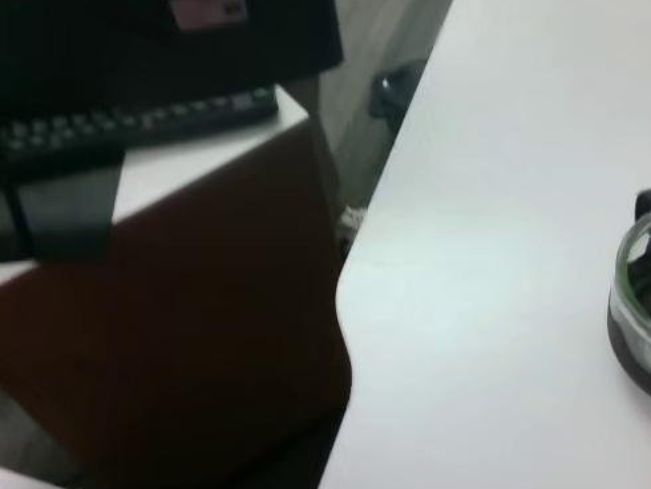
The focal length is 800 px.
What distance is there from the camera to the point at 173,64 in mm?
579

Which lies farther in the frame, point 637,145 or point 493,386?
point 637,145

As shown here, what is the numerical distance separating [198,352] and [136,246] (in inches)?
6.99

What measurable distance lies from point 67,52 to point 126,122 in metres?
0.106

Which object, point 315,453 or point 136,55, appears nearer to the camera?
point 136,55

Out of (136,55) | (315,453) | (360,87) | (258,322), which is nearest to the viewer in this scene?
(136,55)

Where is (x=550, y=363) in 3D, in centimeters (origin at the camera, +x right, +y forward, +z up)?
(8.6, 30.3, -4.5)

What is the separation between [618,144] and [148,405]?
61.2 centimetres

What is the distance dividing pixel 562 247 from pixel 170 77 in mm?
351

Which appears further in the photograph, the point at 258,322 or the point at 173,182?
the point at 258,322

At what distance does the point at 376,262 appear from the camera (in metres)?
0.348

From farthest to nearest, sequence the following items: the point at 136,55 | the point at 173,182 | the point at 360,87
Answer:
the point at 360,87 → the point at 173,182 → the point at 136,55

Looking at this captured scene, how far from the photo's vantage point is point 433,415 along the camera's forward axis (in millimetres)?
298

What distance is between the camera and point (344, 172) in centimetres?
137.7

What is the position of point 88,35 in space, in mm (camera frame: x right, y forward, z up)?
(-159, 558, 141)

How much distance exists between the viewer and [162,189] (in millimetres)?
662

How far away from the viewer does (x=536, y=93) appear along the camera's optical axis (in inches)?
15.72

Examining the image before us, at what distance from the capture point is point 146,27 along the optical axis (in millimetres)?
553

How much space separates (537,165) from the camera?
36.9 centimetres

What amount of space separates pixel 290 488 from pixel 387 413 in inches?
32.30

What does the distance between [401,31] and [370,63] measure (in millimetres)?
108

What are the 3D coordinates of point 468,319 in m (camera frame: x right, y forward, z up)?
(0.058, 0.322, -0.030)

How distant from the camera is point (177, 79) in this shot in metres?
0.590
